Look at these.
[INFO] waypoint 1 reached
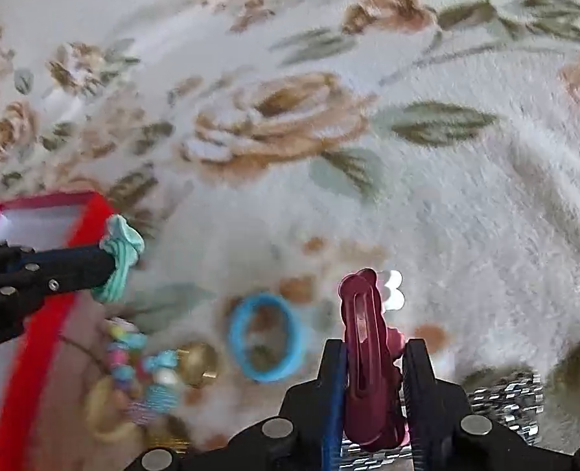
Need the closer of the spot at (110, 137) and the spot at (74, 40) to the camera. The spot at (110, 137)
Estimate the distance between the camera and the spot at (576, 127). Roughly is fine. Roughly 17 centimeters
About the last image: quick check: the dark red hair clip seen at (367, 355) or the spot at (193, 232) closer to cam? The dark red hair clip seen at (367, 355)
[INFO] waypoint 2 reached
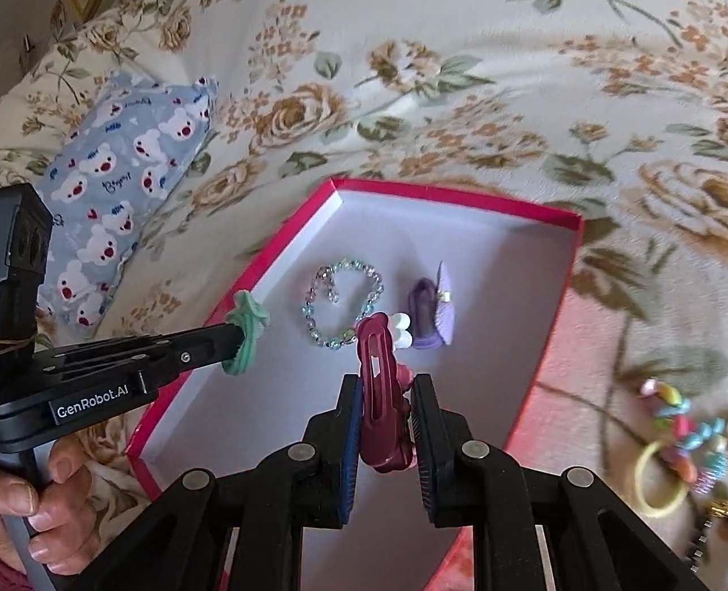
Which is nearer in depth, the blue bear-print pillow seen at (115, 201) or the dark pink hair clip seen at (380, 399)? The dark pink hair clip
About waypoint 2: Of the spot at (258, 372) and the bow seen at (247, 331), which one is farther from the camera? The spot at (258, 372)
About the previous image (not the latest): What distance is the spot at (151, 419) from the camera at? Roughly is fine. Roughly 17 centimeters
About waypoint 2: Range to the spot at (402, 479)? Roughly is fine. Roughly 16 centimeters
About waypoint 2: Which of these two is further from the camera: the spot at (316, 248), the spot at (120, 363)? The spot at (316, 248)
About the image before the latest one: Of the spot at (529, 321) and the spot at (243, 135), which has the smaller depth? The spot at (529, 321)
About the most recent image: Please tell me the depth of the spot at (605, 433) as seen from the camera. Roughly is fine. Roughly 13 centimeters
